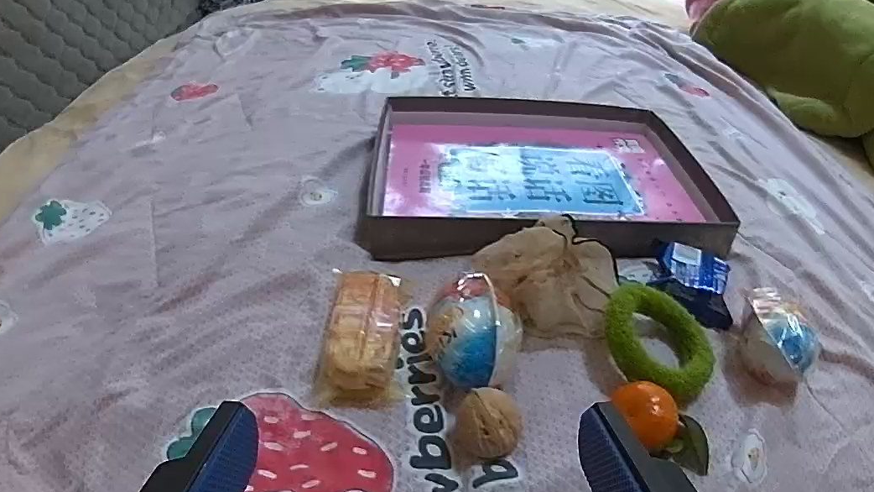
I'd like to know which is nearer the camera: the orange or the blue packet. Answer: The orange.
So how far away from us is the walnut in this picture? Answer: 0.23 meters.
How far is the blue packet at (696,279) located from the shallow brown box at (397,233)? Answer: 0.21 meters.
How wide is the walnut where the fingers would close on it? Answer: 0.03 meters.
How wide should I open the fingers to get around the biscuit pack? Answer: 0.04 meters.
